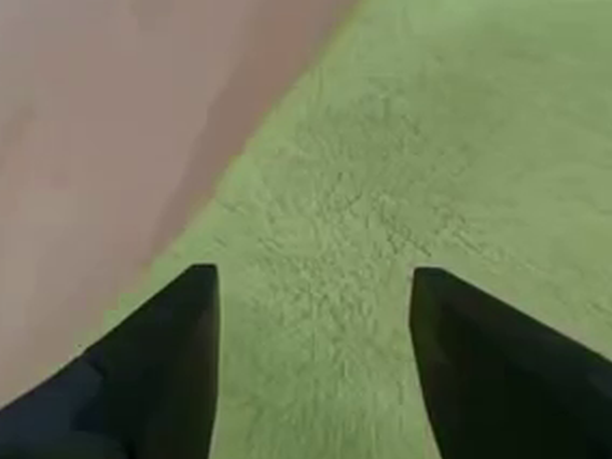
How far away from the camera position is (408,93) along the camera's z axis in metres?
0.192

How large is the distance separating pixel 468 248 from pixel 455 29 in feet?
0.217

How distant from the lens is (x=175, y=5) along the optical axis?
20.4cm

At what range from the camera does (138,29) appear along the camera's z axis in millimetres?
201

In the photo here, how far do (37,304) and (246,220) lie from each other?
0.056 m

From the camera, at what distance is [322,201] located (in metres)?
0.180

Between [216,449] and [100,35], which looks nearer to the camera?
[216,449]

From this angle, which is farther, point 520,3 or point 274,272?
point 520,3

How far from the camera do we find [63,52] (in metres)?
0.198

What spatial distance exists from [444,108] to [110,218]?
93mm

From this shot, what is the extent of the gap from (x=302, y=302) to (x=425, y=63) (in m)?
0.076

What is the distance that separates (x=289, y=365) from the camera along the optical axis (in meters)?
0.164

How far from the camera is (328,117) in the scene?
19.0 cm

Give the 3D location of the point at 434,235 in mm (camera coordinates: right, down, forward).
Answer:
(31, 1, 177)

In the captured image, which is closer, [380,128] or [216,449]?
[216,449]

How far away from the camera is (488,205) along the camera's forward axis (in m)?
0.180

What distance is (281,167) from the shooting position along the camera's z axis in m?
0.184

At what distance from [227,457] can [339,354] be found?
3.4cm

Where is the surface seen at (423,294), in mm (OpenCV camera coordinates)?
(17, 10, 108)

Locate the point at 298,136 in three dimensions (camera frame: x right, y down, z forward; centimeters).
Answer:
(-0.2, -2.5, 18.7)

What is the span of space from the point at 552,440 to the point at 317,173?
0.391 feet
